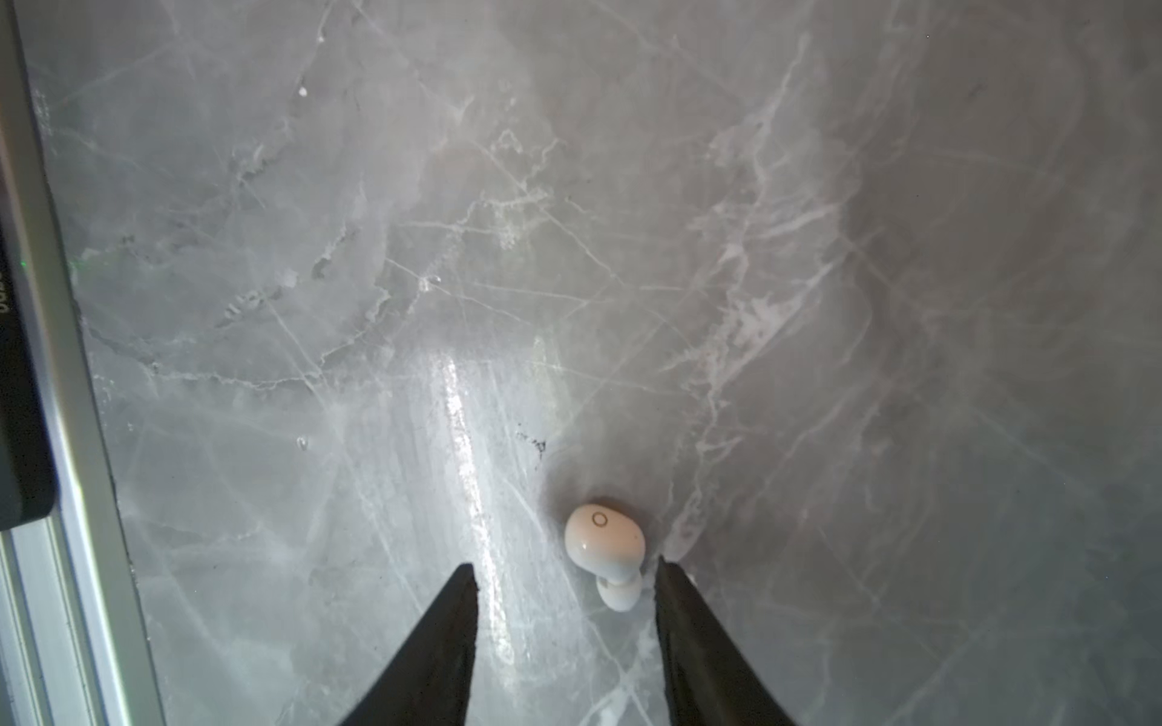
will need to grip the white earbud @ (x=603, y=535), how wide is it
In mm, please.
17 millimetres
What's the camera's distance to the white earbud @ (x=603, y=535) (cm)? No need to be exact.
10 centimetres
